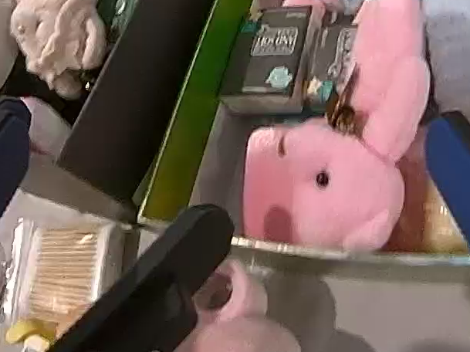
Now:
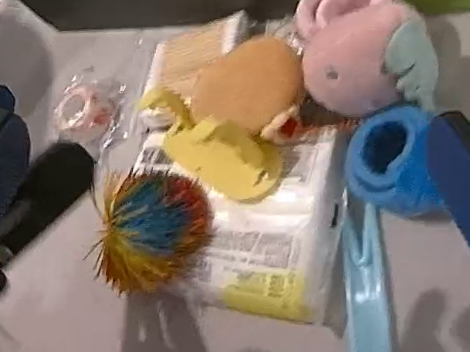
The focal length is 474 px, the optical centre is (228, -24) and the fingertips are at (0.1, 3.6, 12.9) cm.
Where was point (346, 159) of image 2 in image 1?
out of view
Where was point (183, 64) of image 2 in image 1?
[57, 270]
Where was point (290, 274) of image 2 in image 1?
out of view
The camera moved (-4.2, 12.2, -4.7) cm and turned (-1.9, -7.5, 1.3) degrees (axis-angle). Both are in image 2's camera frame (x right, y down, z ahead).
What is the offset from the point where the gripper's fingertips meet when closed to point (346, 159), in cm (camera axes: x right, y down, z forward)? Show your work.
Match in image 1: out of view, so can't triangulate
Depth by eye ≈ 19.9 cm
Right of the camera ≈ 5.4 cm
Down from the camera ≈ 8.3 cm
Offset = (right, down, depth) − fingertips = (5.4, 8.3, 19.9) − (0.1, 3.6, 12.9) = (5.3, 4.7, 7.0) cm
Would closing now pinch that exact spot? no
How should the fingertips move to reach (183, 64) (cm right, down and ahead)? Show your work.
Match in image 1: (57, 270)
Lens distortion: too large to triangulate
Depth by eye ≈ 31.4 cm
Right of the camera = (x − centre x) × depth / focal length = (183 − 228) × 31.4 / 474 = -3.0 cm
Down from the camera = (y − centre y) × depth / focal length = (64 − (-24)) × 31.4 / 474 = 5.8 cm
Offset = (right, down, depth) − fingertips = (-3.0, 5.8, 31.4) − (0.1, 3.6, 12.9) = (-3.1, 2.2, 18.5) cm
Would closing now pinch that exact spot? no
